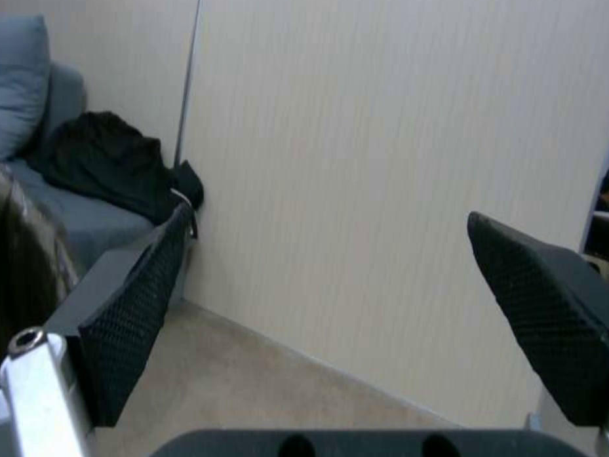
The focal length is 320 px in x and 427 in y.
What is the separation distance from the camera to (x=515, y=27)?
3.008ft

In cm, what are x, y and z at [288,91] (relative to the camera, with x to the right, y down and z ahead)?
(-5.5, -34.4, 108.3)

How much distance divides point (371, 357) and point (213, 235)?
649 mm

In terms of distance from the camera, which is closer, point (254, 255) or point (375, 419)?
point (375, 419)

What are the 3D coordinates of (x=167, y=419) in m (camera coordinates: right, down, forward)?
(-0.321, 0.336, 0.756)

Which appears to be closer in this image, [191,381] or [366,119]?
[191,381]

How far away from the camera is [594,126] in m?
0.886

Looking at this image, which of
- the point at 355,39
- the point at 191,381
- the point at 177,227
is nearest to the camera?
the point at 177,227

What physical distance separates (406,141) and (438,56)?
0.212m

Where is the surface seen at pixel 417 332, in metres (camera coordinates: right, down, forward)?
(0.370, 0.256, 1.048)

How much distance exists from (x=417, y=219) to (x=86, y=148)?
3.531 ft

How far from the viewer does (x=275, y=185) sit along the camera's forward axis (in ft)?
3.684

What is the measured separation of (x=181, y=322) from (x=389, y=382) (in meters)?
0.726

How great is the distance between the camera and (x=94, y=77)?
1243mm

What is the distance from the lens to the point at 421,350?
104.9 cm

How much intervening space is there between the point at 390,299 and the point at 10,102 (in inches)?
51.58

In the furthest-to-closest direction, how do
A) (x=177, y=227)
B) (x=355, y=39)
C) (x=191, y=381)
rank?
(x=355, y=39), (x=191, y=381), (x=177, y=227)

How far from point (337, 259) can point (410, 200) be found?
0.908 ft

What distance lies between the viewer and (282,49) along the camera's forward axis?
1.075 meters

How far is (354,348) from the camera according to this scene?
3.619ft

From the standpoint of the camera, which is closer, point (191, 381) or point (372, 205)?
point (191, 381)

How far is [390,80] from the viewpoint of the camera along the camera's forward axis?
1007 millimetres

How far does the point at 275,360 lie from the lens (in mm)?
1083
